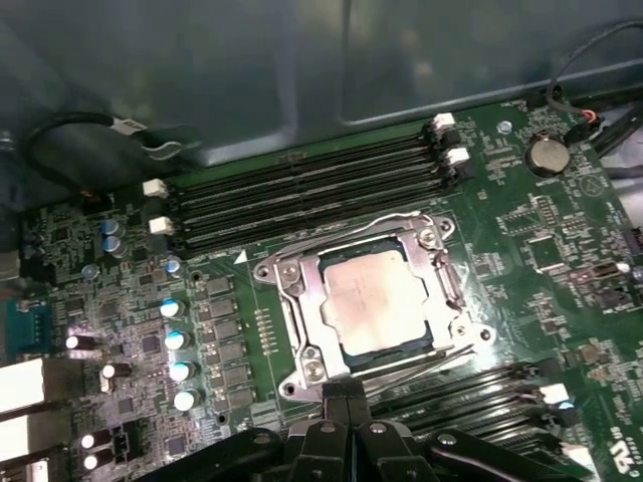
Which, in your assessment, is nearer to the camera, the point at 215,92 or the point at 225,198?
the point at 215,92

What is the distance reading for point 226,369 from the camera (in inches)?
6.90

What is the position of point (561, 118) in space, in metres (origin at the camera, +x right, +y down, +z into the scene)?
(0.136, -0.071, 0.223)

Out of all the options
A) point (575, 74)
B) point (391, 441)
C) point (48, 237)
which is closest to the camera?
point (391, 441)

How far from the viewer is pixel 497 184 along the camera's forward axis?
0.688 ft

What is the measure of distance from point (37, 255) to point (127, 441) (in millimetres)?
100

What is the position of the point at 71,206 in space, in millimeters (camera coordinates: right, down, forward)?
(-127, -20, 203)

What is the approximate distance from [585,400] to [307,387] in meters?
0.13

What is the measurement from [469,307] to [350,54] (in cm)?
12.7

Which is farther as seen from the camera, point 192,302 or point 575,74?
point 575,74

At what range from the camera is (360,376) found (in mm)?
179

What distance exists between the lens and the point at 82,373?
0.18 meters

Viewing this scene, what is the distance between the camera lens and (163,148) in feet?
0.61

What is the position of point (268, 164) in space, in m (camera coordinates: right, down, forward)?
(-0.027, -0.043, 0.211)

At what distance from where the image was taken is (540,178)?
0.693 ft

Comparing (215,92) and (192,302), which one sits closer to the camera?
(215,92)

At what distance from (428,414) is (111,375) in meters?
0.14

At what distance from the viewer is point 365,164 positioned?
0.686 ft

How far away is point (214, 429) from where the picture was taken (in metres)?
0.17

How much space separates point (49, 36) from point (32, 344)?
0.13 m

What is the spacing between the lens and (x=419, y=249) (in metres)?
0.19

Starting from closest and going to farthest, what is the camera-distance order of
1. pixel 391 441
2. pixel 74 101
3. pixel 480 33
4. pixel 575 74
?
pixel 391 441 < pixel 74 101 < pixel 480 33 < pixel 575 74

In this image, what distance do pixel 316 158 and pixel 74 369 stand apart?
15.1cm
